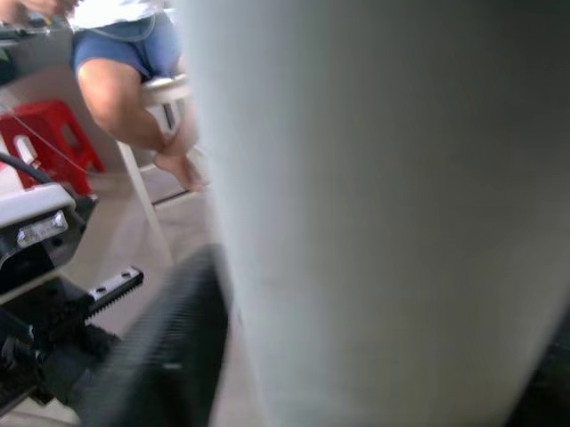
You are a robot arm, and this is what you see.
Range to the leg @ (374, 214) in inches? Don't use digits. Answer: Two inches.
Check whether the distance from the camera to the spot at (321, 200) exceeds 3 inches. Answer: Nope.
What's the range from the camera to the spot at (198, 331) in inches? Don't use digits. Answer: Three inches.
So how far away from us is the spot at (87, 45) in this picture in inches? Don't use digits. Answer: Thirty-five inches.
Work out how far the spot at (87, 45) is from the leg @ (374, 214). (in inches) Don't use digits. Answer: Forty-two inches.
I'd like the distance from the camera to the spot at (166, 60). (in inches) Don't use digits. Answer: Thirty-seven inches.
